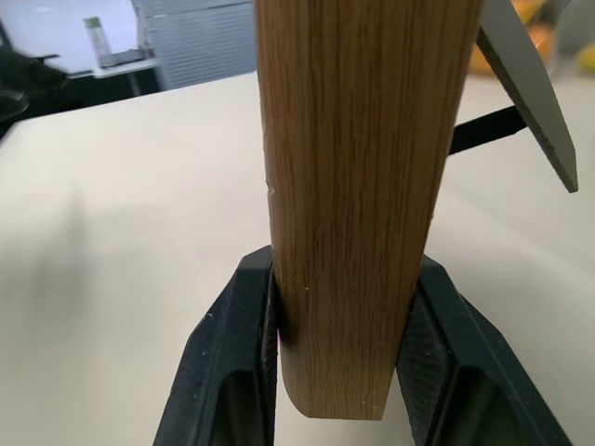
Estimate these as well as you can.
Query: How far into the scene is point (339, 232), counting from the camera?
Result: From where the picture was taken, point (339, 232) is about 2.5 inches away.
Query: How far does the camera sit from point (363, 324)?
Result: The estimated depth of point (363, 324) from the camera is 2.9 inches.
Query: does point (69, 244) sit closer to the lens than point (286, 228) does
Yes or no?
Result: No
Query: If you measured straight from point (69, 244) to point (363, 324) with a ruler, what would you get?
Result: Point (69, 244) and point (363, 324) sit about 10.2 inches from each other.
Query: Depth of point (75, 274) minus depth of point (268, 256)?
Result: From the viewpoint, point (75, 274) is farther than point (268, 256) by approximately 6.1 inches.
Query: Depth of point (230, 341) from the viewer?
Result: Point (230, 341) has a depth from the camera of 2.4 inches.
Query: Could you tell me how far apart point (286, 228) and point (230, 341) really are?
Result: The direct distance between point (286, 228) and point (230, 341) works out to 0.8 inches.
